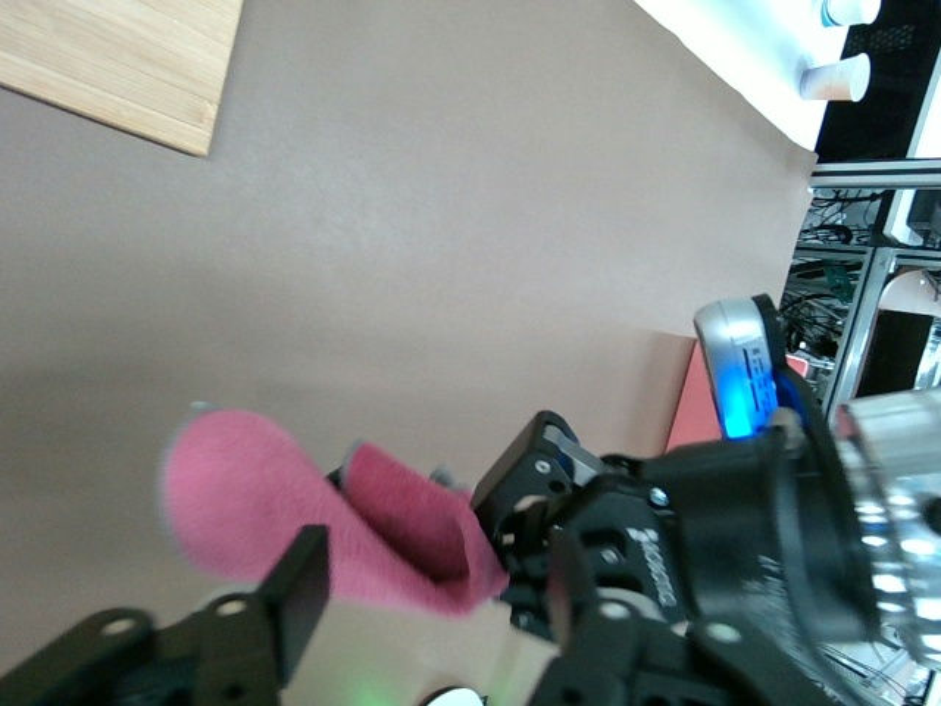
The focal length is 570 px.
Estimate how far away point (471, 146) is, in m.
0.61
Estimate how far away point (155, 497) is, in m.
0.49
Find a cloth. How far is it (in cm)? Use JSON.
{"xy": [294, 486], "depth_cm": 18.7}
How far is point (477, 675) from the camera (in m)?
0.82
